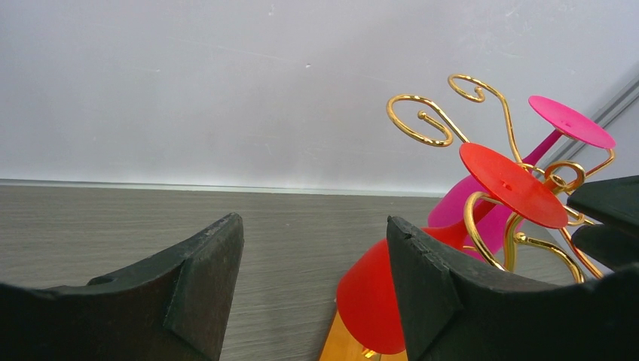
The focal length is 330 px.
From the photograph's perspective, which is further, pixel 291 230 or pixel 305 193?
pixel 305 193

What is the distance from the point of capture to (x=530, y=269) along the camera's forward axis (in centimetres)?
67.1

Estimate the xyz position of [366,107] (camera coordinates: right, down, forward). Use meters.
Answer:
(0.079, -0.125, 0.541)

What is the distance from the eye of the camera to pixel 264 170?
1.897 ft

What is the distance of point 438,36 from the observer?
48.1cm

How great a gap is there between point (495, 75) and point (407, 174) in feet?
0.81

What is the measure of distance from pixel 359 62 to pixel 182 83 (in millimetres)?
247

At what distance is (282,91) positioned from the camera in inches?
18.76

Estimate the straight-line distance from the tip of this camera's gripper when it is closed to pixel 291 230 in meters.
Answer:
0.40

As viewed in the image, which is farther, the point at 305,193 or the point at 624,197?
the point at 305,193

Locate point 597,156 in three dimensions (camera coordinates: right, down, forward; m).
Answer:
(0.637, -0.059, 0.736)

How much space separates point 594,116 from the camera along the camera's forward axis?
735mm

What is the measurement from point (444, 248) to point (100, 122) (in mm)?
480

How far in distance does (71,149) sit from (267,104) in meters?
0.28

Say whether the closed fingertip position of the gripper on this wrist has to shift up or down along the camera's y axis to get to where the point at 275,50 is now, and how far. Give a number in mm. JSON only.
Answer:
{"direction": "up", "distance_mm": 194}

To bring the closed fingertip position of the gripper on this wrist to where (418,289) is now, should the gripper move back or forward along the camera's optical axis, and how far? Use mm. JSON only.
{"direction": "back", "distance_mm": 48}

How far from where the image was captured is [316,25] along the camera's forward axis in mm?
421

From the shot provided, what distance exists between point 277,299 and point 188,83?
31.4 centimetres

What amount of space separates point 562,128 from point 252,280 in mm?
390

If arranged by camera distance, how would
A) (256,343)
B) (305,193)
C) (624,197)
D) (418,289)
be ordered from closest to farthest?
(418,289) → (624,197) → (256,343) → (305,193)

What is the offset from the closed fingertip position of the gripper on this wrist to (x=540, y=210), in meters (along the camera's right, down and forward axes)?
(0.129, -0.002, 0.035)

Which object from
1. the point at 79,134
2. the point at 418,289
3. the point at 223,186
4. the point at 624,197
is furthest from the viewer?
the point at 223,186

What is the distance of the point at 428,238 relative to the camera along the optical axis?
11.0 centimetres

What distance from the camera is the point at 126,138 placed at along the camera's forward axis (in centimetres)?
45.9

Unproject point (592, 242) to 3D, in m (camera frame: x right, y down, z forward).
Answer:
(0.138, 0.030, 0.163)

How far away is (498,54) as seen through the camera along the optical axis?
0.54 metres

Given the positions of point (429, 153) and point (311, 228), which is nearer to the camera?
point (311, 228)
